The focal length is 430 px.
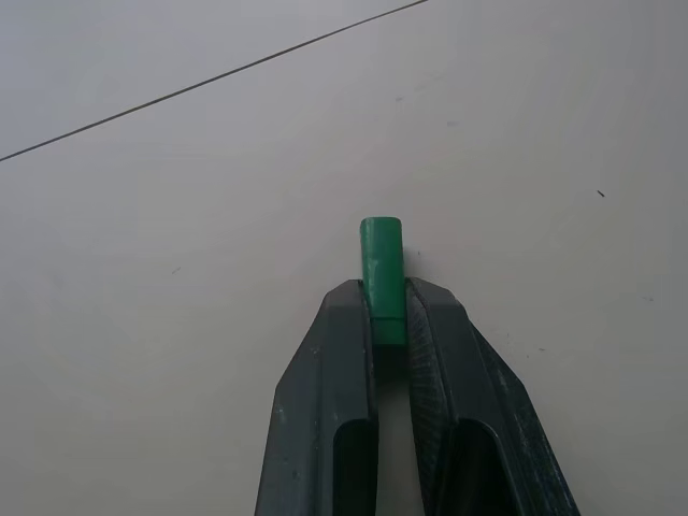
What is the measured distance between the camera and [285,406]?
6.4 cm

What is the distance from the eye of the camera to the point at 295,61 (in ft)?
0.513

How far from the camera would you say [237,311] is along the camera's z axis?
0.106 metres

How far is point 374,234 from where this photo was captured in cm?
9.9

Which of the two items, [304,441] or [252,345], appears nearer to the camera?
[304,441]

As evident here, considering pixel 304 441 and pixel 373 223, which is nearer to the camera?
pixel 304 441

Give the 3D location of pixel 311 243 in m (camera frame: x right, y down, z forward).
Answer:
(-0.009, -0.004, 0.115)

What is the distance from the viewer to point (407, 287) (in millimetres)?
93

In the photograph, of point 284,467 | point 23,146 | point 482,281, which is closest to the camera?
point 284,467

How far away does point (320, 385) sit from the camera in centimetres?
6.5

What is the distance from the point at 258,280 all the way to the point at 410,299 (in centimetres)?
4.1

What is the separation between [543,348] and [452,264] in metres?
0.030

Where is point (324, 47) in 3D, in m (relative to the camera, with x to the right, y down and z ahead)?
(-0.008, -0.080, 0.160)

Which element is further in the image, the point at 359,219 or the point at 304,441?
the point at 359,219

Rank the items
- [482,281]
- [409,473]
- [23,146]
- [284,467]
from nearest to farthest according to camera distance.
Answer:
[284,467], [409,473], [482,281], [23,146]

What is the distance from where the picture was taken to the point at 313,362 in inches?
2.73

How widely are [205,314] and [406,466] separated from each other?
2.31 inches

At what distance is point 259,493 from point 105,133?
13.6 centimetres

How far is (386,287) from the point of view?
0.094m

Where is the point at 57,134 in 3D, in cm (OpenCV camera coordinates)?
(-9.9, -4.3, 14.4)

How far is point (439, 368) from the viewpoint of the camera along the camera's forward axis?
67mm

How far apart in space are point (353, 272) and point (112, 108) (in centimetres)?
10.9
